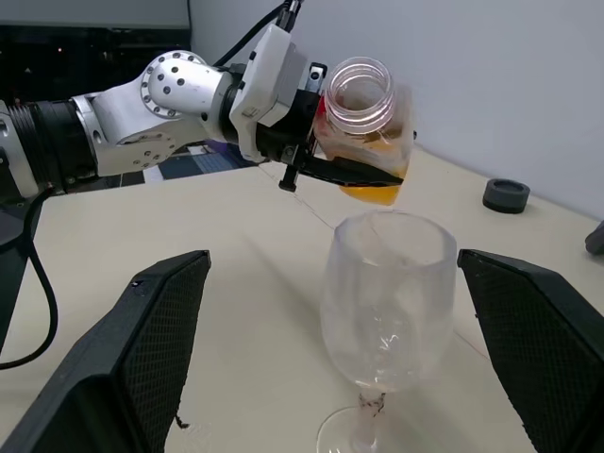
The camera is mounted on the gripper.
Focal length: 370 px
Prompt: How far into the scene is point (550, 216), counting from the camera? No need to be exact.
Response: 56 centimeters

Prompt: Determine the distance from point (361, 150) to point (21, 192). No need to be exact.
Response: 22 centimeters

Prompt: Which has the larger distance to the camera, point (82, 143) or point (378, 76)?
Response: Point (82, 143)

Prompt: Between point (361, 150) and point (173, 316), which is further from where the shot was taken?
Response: Point (361, 150)

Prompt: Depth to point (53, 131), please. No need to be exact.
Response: 24 centimeters

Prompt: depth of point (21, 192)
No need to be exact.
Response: 24 centimeters

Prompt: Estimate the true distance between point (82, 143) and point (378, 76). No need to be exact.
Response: 20 centimeters

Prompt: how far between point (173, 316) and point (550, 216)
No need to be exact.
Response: 63 centimeters

